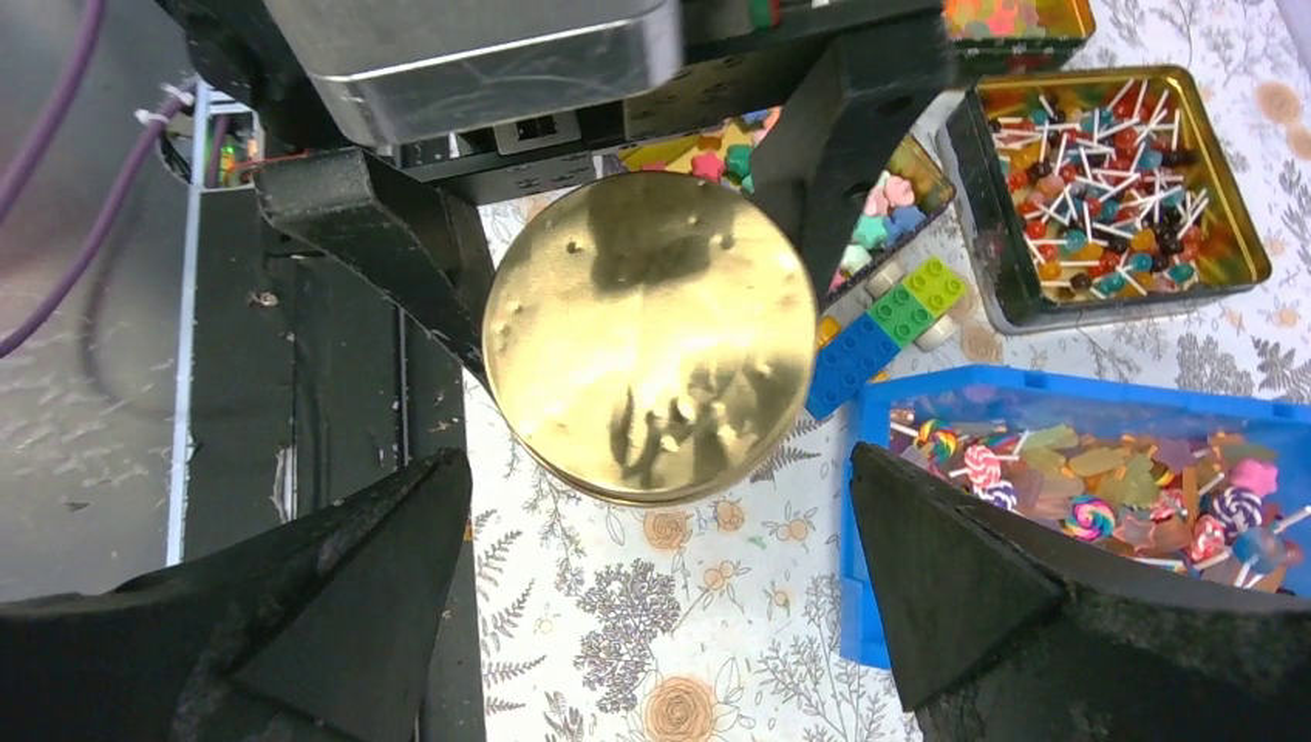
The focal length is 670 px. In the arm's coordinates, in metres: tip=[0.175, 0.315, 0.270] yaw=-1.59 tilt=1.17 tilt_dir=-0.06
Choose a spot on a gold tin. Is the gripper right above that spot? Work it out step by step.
Gold tin: pixel (648, 325)
Spot straight below the gripper: (655, 466)
Error right in the image ≈ -0.003 m
Error up in the image ≈ 0.033 m
Image right, in the arm's axes = (cos(yaw), sin(yaw)) = (cos(-1.59), sin(-1.59)) = (-0.019, -1.000)
Image up, in the arm's axes = (-sin(yaw), cos(yaw)) = (1.000, -0.019)
Move = error right × image right + error up × image up = -0.003 × (-0.019, -1.000) + 0.033 × (1.000, -0.019) = (0.033, 0.002) m
New position = tip + move = (0.175, 0.315) + (0.033, 0.002) = (0.208, 0.317) m
Length of the move = √(0.033² + 0.002²) = 0.033 m
Lined up (within 0.02 m)? 0.033 ≥ 0.02, so no
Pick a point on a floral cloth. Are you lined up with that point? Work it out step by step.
Floral cloth: pixel (657, 611)
Spot straight below the gripper: (655, 466)
Error right in the image ≈ 0.020 m
Error up in the image ≈ -0.043 m
Image right, in the arm's axes = (cos(yaw), sin(yaw)) = (cos(-1.59), sin(-1.59)) = (-0.019, -1.000)
Image up, in the arm's axes = (-sin(yaw), cos(yaw)) = (1.000, -0.019)
Move = error right × image right + error up × image up = 0.020 × (-0.019, -1.000) + (-0.043) × (1.000, -0.019) = (-0.043, -0.019) m
New position = tip + move = (0.175, 0.315) + (-0.043, -0.019) = (0.132, 0.296) m
Length of the move = √((-0.043)² + (-0.019)²) = 0.047 m
Lined up (within 0.02 m)? 0.047 ≥ 0.02, so no
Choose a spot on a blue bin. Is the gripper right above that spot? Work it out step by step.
Blue bin: pixel (1035, 401)
Spot straight below the gripper: (655, 466)
Error right in the image ≈ 0.212 m
Error up in the image ≈ 0.063 m
Image right, in the arm's axes = (cos(yaw), sin(yaw)) = (cos(-1.59), sin(-1.59)) = (-0.019, -1.000)
Image up, in the arm's axes = (-sin(yaw), cos(yaw)) = (1.000, -0.019)
Move = error right × image right + error up × image up = 0.212 × (-0.019, -1.000) + 0.063 × (1.000, -0.019) = (0.059, -0.213) m
New position = tip + move = (0.175, 0.315) + (0.059, -0.213) = (0.234, 0.102) m
Length of the move = √(0.059² + (-0.213)²) = 0.221 m
Lined up (within 0.02 m)? 0.221 ≥ 0.02, so no
